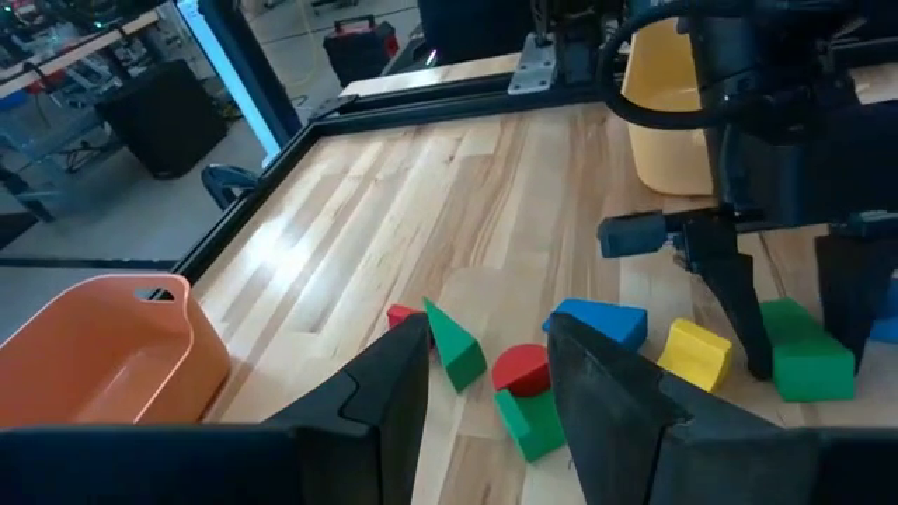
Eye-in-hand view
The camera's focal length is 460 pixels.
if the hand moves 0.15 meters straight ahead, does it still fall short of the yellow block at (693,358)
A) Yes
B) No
B
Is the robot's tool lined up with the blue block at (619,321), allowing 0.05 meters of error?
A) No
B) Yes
A
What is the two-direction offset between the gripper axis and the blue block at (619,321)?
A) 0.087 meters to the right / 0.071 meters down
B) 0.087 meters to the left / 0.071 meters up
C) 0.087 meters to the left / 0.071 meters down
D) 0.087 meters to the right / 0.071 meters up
A
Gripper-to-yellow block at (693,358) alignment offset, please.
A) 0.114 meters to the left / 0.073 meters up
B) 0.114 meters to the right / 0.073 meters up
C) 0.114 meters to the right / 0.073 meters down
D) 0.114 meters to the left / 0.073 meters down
C
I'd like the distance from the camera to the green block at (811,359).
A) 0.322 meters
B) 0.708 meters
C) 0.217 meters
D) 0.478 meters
C
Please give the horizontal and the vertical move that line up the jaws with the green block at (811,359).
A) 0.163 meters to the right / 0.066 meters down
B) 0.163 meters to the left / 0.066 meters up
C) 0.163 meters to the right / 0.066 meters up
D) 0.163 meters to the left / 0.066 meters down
A
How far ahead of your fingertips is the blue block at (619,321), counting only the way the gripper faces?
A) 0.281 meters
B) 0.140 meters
B
